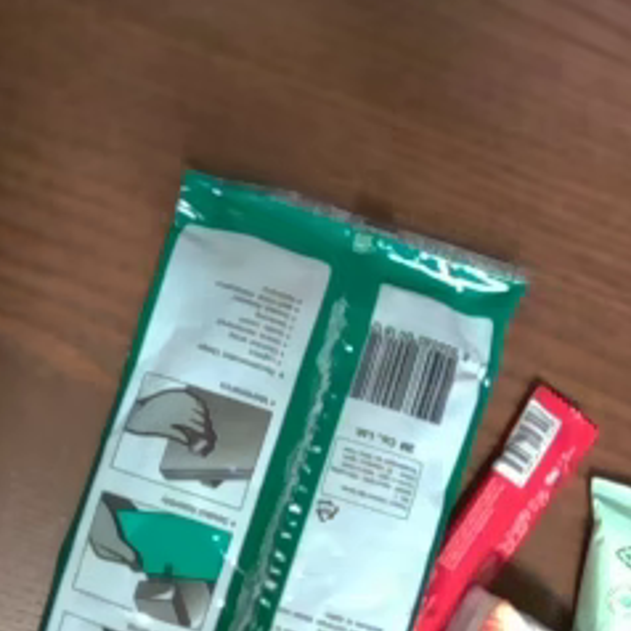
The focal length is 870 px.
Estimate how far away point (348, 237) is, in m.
0.332
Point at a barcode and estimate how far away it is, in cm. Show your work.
Location: (409, 367)
Edges: (364, 358), (449, 387)
Span in pixels = sqrt((449 - 364)^2 + (387 - 358)^2) = 90 px
Real span ≈ 3.4 cm
Depth = focal length * real span / span in pixels = 870 * 3.4 / 90 = 32.9 cm
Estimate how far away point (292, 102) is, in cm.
34.5
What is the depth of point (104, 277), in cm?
33.8
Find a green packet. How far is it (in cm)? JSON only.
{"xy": [314, 359], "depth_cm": 32.6}
